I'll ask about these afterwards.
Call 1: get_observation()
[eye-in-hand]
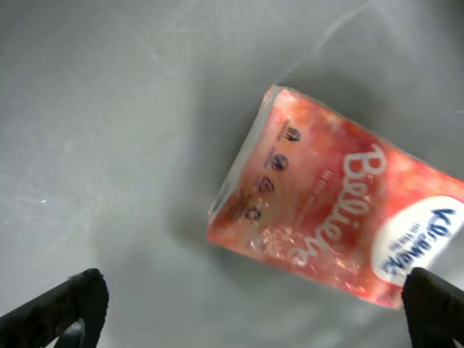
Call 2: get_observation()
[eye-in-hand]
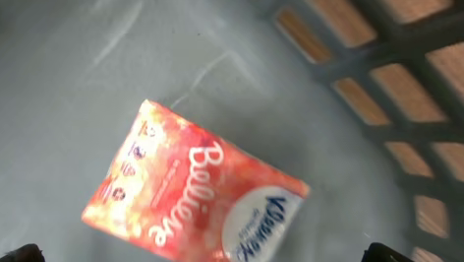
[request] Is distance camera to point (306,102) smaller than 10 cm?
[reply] no
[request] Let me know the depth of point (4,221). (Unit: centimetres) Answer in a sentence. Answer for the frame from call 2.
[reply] From where the picture was taken, point (4,221) is about 13.7 cm away.
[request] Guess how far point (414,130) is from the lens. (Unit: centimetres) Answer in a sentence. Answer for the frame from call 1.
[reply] The camera's distance to point (414,130) comes out to 12.3 cm.
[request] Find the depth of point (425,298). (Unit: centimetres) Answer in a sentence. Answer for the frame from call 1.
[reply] Measured from the camera, point (425,298) is 7.9 cm away.
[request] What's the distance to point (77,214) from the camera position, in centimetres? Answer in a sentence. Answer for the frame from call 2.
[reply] As far as I can tell, point (77,214) is 14.3 cm from the camera.
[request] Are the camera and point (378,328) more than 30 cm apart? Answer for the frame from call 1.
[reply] no
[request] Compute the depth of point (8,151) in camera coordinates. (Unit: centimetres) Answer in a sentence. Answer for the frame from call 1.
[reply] Point (8,151) lies at roughly 11.8 cm from the camera.
